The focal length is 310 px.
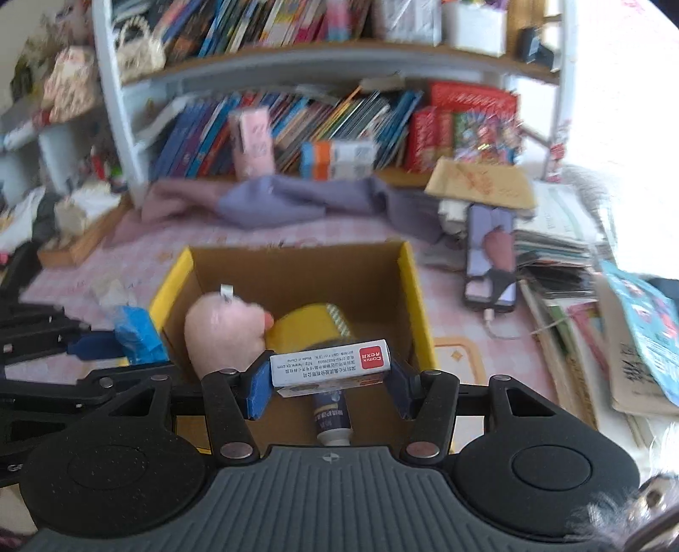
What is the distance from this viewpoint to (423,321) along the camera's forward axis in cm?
23.1

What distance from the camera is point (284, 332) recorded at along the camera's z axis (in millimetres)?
286

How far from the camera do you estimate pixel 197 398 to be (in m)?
0.09

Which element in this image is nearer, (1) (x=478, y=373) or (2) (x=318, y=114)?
(1) (x=478, y=373)

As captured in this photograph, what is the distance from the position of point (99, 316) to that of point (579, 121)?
51.45 inches

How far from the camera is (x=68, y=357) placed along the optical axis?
0.35 m

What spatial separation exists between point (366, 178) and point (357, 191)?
0.04 m

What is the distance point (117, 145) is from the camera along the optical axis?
0.56 meters

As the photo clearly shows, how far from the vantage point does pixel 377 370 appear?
0.412ft

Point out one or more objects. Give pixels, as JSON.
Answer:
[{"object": "bookshelf", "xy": [297, 64]}]

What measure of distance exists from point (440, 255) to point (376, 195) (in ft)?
0.55

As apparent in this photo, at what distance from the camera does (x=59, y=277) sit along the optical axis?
1.643 ft

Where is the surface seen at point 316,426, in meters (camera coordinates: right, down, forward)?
(-0.010, 0.130, 0.268)

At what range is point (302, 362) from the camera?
0.420ft

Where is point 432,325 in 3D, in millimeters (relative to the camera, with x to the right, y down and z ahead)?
(130, 53, 381)

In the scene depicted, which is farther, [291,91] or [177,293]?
[291,91]

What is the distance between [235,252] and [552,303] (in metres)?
0.40

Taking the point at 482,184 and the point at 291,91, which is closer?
the point at 482,184
